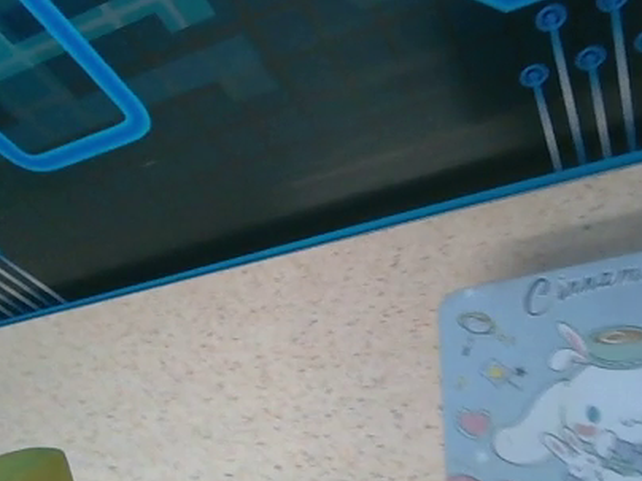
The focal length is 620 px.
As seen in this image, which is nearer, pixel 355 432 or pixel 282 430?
pixel 355 432

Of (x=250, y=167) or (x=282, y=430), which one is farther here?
(x=250, y=167)

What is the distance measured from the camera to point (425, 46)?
395mm

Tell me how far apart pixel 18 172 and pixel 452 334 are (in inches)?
14.77

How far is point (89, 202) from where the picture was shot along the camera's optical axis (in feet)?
1.77

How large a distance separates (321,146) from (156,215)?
6.59 inches

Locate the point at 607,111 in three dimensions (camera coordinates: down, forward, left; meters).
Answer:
(-0.091, 0.422, -0.202)

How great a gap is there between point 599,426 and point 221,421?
0.939ft

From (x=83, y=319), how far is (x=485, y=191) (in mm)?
397

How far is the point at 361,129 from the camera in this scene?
1.487ft

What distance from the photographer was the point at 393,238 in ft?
1.62

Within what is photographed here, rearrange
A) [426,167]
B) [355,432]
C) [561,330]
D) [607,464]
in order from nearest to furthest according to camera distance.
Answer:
[607,464] < [561,330] < [355,432] < [426,167]

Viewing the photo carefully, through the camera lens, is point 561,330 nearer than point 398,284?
Yes

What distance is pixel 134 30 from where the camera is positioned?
404 mm

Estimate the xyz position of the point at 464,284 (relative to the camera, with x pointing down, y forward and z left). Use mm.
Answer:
(32, 438, -103)

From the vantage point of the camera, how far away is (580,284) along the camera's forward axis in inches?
12.37

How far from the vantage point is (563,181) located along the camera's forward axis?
1.499 ft

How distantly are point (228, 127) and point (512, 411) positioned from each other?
0.934ft

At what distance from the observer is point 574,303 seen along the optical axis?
12.19 inches

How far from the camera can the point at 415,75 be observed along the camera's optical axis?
1.356 feet

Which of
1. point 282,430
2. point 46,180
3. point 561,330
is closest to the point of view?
point 561,330

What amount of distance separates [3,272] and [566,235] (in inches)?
20.55

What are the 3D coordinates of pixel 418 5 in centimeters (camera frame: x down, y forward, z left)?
(-14.2, 37.4, -5.9)
